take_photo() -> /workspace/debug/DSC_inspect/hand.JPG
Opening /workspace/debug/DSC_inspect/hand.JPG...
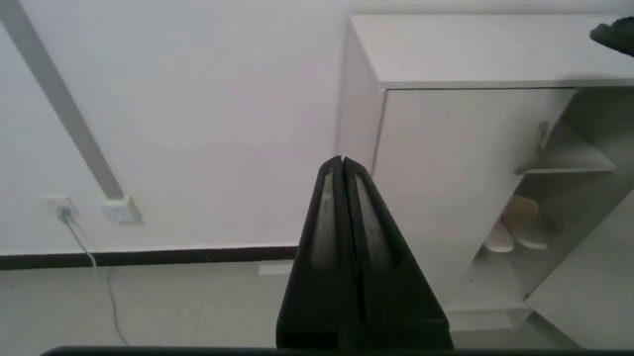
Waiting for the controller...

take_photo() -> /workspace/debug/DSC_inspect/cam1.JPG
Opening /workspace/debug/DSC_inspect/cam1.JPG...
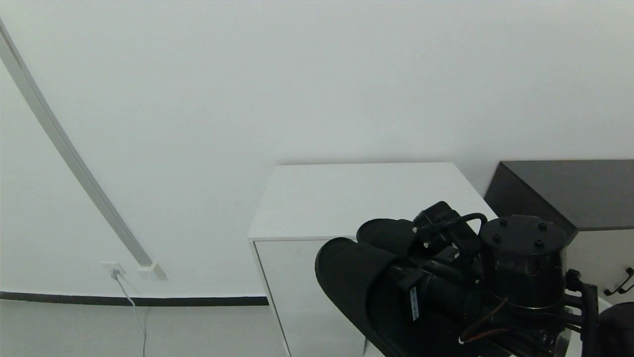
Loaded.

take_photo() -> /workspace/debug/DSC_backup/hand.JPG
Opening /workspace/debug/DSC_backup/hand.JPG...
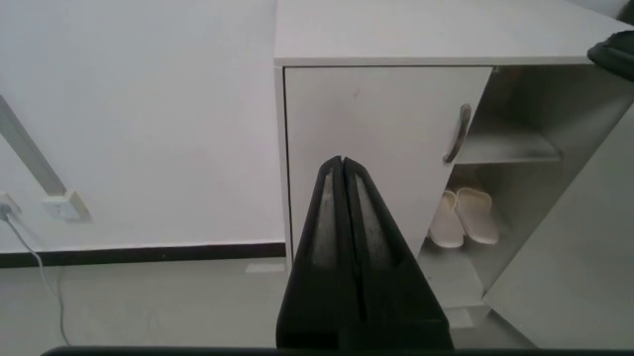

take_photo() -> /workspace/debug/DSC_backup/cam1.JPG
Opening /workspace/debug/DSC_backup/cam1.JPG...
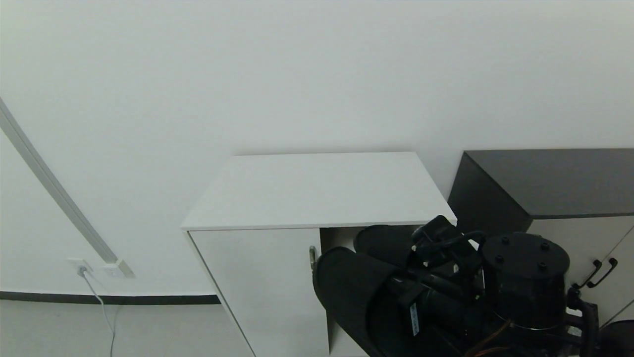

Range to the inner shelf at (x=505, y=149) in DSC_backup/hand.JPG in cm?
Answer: 57.9
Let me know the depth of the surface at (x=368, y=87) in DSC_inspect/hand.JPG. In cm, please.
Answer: 41.2
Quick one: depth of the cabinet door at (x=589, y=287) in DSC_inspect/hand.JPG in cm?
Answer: 68.4
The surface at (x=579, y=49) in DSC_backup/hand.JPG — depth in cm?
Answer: 37.1
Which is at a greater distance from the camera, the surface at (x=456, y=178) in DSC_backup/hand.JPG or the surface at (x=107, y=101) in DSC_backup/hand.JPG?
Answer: surface at (x=456, y=178) in DSC_backup/hand.JPG
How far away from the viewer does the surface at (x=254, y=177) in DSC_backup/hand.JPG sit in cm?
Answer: 81.2
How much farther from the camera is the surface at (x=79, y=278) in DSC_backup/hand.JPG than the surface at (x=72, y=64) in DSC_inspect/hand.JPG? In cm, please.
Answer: 36.7
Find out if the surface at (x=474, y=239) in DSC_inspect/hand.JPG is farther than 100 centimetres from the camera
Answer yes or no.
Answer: No
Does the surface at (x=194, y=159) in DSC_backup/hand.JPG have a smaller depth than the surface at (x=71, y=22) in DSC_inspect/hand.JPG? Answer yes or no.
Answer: No
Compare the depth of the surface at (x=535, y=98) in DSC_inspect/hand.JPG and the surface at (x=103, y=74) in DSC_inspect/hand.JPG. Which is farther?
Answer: surface at (x=103, y=74) in DSC_inspect/hand.JPG
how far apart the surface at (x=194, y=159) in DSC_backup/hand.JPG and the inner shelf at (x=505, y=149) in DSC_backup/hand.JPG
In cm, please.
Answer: 64.4
